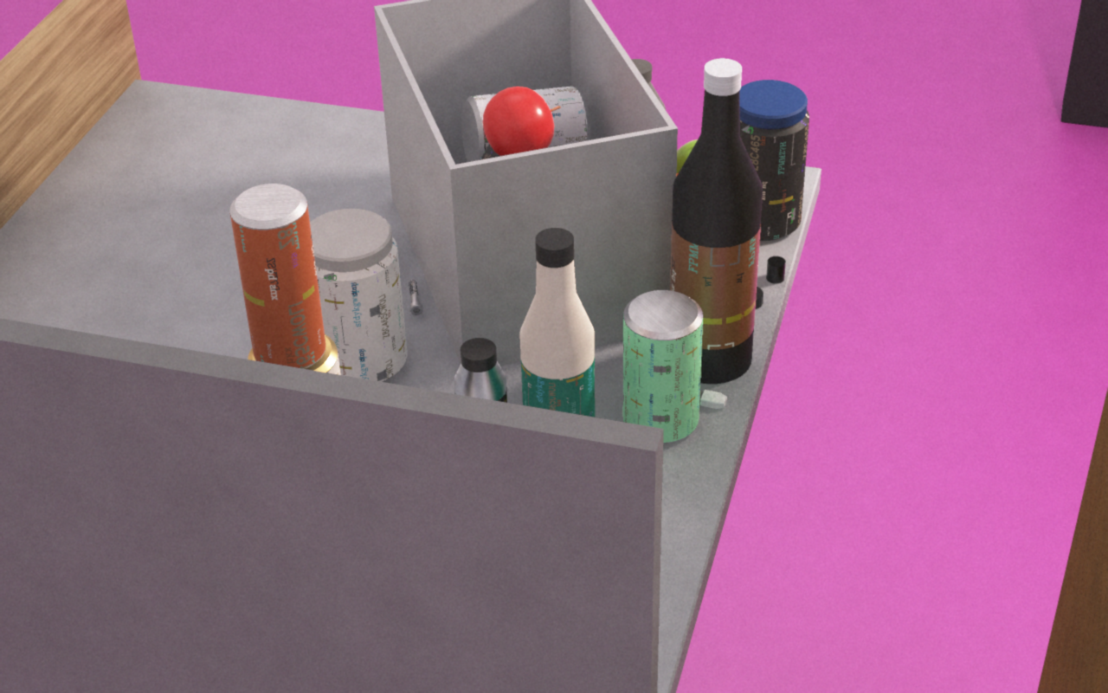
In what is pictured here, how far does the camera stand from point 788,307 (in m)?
3.126

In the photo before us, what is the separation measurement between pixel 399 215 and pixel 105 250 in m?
0.296

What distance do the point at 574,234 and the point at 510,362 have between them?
0.470 feet

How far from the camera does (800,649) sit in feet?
8.213

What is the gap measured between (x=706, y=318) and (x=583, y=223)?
0.443ft

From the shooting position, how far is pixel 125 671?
1271 mm

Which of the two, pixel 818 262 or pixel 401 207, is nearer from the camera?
pixel 401 207

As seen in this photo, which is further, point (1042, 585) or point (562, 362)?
point (1042, 585)

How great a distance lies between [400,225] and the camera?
1.773 metres

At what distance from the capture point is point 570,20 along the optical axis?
1739 millimetres

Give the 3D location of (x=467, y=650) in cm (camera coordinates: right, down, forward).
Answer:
(-5.7, 20.0, 115.0)

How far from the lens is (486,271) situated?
1.526 m

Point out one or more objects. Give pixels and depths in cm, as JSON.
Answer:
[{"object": "USB stick", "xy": [712, 399], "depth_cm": 154.0}, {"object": "cap", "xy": [776, 269], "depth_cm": 167.3}]

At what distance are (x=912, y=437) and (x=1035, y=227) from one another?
2.191ft

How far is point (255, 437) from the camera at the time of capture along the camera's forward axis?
1.078 m

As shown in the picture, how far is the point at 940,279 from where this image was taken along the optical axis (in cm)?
318.0

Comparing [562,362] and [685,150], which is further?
[685,150]

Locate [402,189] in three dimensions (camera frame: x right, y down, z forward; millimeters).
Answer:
(-151, -156, 1734)
